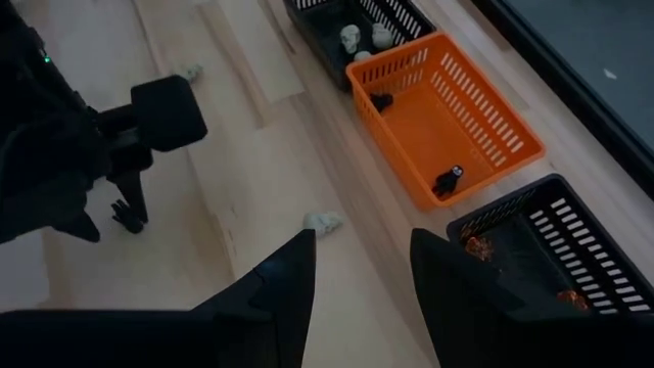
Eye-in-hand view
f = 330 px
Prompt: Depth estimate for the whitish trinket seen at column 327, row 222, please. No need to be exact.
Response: Estimated at 12 in.

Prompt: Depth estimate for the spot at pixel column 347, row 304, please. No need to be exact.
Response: Estimated at 11 in.

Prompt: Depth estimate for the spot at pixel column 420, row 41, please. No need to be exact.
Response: Estimated at 12 in.

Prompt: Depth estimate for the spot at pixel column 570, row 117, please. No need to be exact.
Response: Estimated at 14 in.

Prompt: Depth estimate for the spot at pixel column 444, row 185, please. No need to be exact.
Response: Estimated at 12 in.

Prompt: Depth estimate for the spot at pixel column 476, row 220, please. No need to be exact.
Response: Estimated at 10 in.

